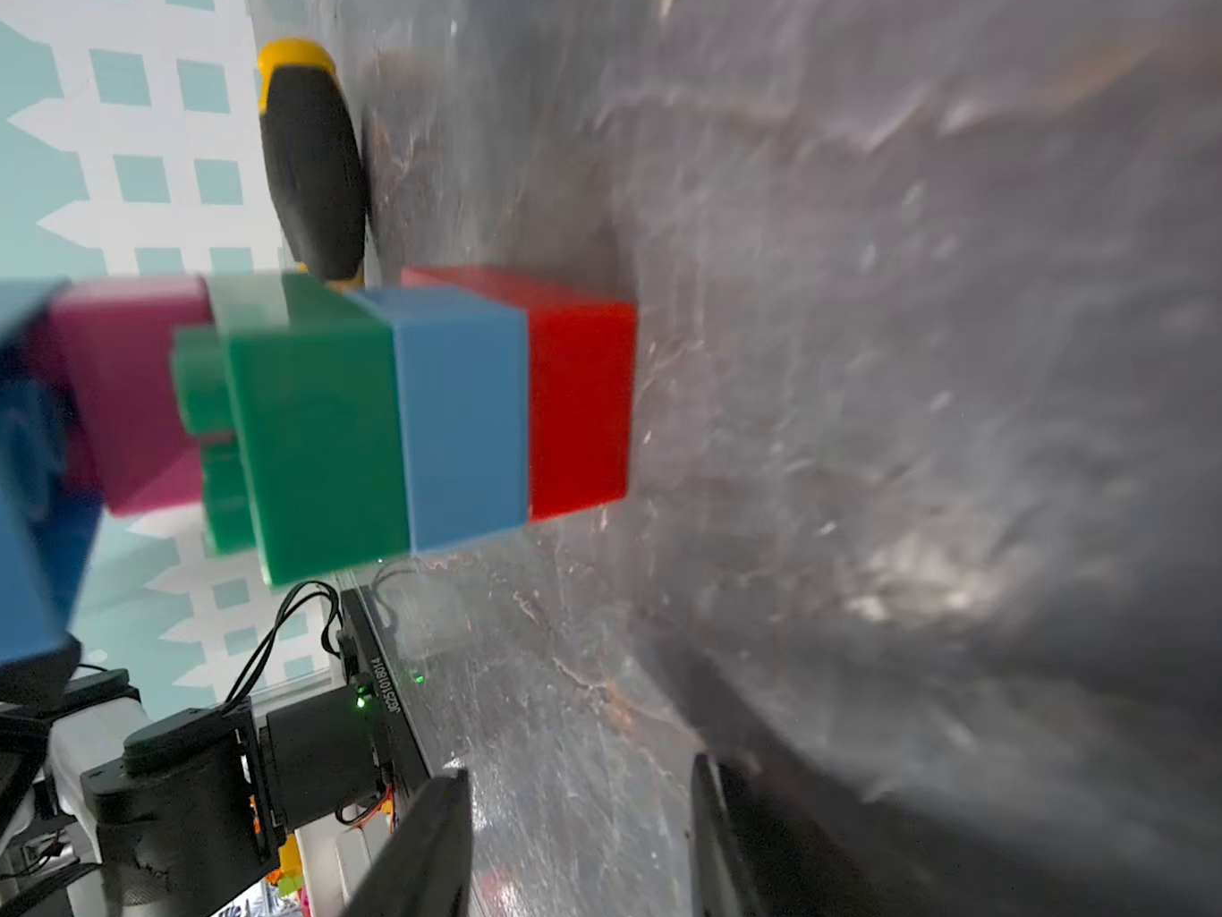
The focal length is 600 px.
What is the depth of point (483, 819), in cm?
22.0
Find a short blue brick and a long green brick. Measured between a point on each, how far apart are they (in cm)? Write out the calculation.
Short blue brick: at (458, 335), depth ≈ 7.7 cm
Long green brick: at (309, 353), depth ≈ 6.9 cm
Offset across the image ≈ 1.6 cm
Depth offset = 7.7 - 6.9 = 0.8 cm
Straight-line distance = sqrt(offset across the image^2 + depth offset^2) = sqrt(1.6^2 + 0.8^2) = 1.8 cm
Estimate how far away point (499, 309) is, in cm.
8.0
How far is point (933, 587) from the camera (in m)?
0.058
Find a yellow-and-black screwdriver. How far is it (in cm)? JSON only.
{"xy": [315, 171], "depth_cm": 20.2}
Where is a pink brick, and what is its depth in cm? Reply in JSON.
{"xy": [148, 443], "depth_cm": 8.1}
